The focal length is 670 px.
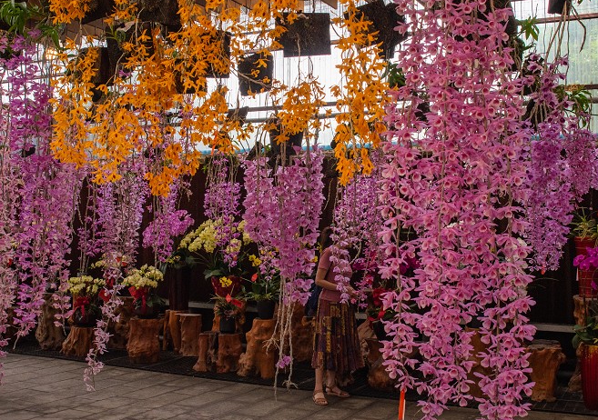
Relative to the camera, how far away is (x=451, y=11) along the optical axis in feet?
7.78

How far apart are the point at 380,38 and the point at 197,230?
405cm

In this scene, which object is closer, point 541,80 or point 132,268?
point 541,80

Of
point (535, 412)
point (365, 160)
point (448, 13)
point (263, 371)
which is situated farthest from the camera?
point (263, 371)

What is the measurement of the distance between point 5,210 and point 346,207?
2.56 meters

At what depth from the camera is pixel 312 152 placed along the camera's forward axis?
5.65 metres

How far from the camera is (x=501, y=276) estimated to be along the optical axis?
2435 millimetres

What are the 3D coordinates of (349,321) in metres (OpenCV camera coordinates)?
(0.40, 0.88, 5.39)

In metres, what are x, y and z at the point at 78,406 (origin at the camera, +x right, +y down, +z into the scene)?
(-1.64, 1.46, 5.08)

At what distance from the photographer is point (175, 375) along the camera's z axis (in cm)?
621

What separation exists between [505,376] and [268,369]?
13.0 feet

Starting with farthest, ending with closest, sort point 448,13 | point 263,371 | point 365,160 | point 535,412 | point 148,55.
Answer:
point 263,371 > point 535,412 > point 148,55 > point 365,160 > point 448,13

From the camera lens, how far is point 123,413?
16.1 ft

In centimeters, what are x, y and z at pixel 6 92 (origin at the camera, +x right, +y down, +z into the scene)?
(-184, -74, 423)

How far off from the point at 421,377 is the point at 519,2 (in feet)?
12.6

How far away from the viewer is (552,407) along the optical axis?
16.4 feet

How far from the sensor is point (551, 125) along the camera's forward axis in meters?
4.20

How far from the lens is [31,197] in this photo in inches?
184

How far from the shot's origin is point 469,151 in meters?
2.31

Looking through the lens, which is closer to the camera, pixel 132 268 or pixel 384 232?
pixel 384 232

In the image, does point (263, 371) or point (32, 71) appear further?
point (263, 371)

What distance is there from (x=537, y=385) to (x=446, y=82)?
352 centimetres

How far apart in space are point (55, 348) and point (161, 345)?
3.79 feet
